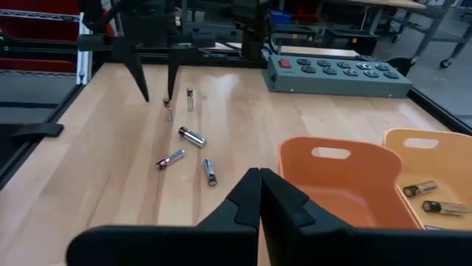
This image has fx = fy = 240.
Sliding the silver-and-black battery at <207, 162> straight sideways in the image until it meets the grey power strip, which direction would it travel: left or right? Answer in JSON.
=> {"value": "right"}
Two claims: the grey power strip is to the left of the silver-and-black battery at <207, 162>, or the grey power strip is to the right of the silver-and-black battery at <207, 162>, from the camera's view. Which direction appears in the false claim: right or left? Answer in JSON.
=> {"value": "left"}
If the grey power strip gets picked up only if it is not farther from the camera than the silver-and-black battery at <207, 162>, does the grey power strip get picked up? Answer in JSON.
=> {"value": "no"}
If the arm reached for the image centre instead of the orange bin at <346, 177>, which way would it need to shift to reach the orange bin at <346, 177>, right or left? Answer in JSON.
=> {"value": "right"}
